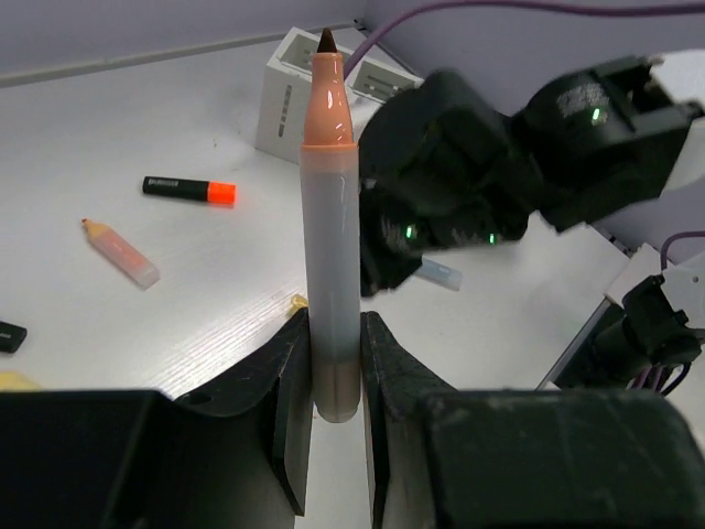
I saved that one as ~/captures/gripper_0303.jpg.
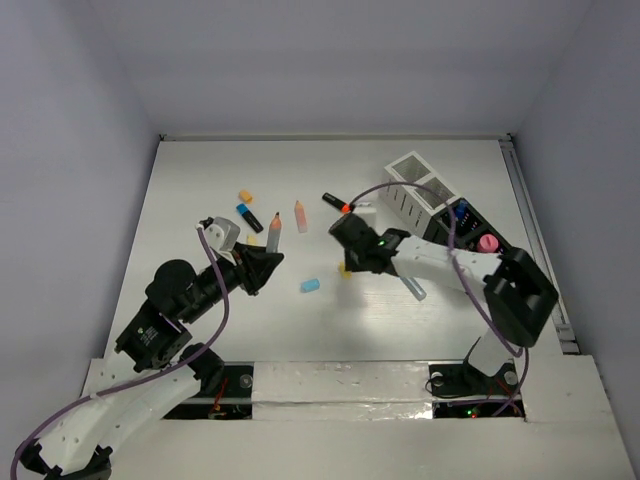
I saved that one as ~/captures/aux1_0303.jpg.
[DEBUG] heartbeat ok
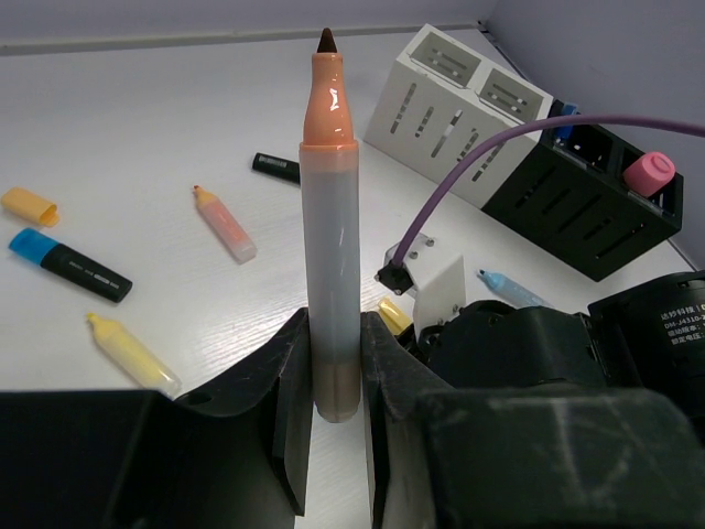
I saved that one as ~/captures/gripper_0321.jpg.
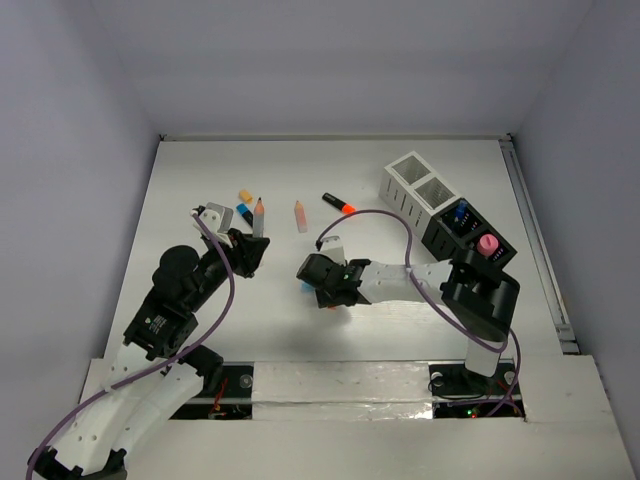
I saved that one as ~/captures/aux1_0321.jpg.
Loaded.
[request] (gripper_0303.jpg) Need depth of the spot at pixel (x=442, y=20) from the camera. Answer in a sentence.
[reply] Along the camera's viewing axis, the spot at pixel (x=442, y=20) is 0.81 m out.
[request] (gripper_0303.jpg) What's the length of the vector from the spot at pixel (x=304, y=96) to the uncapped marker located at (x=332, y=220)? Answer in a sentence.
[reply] The real-world distance between the spot at pixel (x=304, y=96) and the uncapped marker located at (x=332, y=220) is approximately 0.46 m.
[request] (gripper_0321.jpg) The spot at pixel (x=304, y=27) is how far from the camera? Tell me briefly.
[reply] The spot at pixel (x=304, y=27) sits 0.69 m from the camera.
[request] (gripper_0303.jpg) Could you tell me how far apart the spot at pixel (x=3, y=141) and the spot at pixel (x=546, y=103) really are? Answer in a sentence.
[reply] Measured point to point, the spot at pixel (x=3, y=141) and the spot at pixel (x=546, y=103) are 0.56 m apart.
